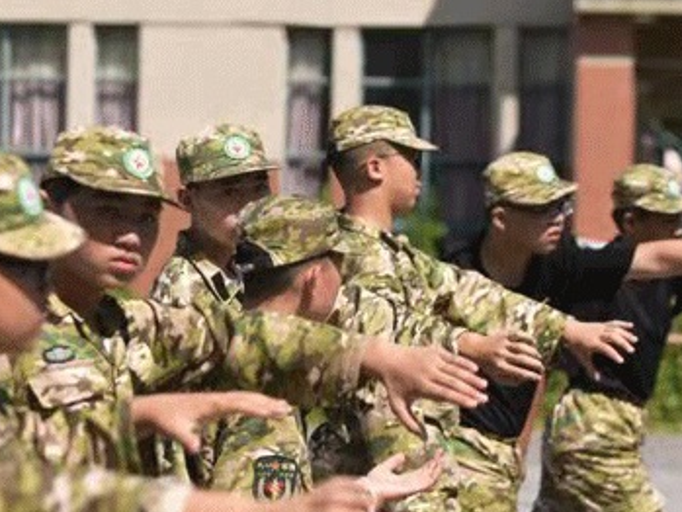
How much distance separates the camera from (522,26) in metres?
39.0

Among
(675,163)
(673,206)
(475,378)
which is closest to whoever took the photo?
(475,378)

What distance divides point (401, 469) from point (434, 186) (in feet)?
98.0

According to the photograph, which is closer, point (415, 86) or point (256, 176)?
point (256, 176)

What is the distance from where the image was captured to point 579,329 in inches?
428

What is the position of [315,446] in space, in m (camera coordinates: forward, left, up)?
(10.81, 0.08, -0.58)

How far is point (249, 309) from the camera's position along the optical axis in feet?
30.5

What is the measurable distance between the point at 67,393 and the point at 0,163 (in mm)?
1315

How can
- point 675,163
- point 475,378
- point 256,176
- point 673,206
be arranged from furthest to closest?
1. point 675,163
2. point 673,206
3. point 256,176
4. point 475,378

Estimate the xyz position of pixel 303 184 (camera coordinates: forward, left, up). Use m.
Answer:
(39.73, 0.42, 0.80)

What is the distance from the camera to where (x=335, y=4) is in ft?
129

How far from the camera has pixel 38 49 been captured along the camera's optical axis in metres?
40.0

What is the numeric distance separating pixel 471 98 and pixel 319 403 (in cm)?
3120

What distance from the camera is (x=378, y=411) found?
1040cm

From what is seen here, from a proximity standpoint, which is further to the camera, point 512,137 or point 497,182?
point 512,137

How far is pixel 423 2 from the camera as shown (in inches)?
1540

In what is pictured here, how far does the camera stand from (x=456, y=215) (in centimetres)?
3925

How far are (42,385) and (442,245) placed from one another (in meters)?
27.9

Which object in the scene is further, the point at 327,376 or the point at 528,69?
the point at 528,69

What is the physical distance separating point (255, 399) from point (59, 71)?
32.8m

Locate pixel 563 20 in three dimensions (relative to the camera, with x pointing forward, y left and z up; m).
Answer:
(38.83, -2.43, 2.57)

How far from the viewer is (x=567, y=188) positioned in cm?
1239

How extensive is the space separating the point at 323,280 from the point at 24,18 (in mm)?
30498
